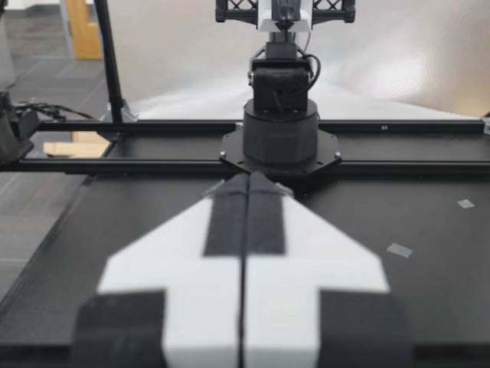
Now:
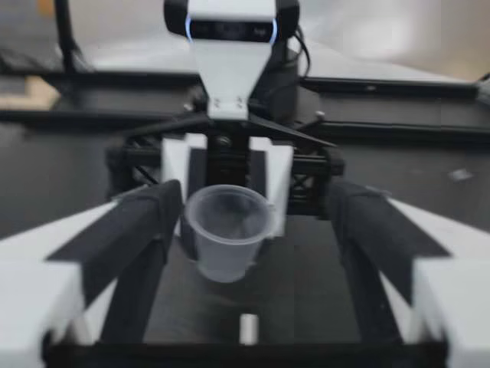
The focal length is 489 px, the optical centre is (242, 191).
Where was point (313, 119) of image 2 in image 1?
[332, 160]
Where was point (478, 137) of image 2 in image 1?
[482, 171]
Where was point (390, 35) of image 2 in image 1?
[403, 78]
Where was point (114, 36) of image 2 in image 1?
[155, 90]
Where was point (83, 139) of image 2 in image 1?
[133, 183]
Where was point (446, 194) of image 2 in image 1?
[450, 223]
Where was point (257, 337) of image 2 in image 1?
hidden
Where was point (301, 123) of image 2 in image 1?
[321, 163]
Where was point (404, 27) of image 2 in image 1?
[415, 71]
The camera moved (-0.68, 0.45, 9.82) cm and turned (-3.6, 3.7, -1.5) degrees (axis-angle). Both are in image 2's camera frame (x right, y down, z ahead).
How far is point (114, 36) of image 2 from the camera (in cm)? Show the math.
In image 1: (155, 90)
Lens distortion: small
Without the rotation = (155, 90) rotated by (3.6, -3.7, 1.5) degrees = (124, 53)
Parallax in y = 53 - 36 = 17 px
Pixels from centre = 53 - 191 = -138 px
Depth = (focal length * move down - pixels from centre * move ahead) / parallax = (489 * 0.45 - (-138) * 9.82) / 17 = (220.05 - (-1355.16)) / 17 = 1575.21 / 17 = 92.7 cm
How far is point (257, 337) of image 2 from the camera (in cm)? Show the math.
In image 1: hidden, so can't triangulate
Estimated depth ~ 39.4 cm
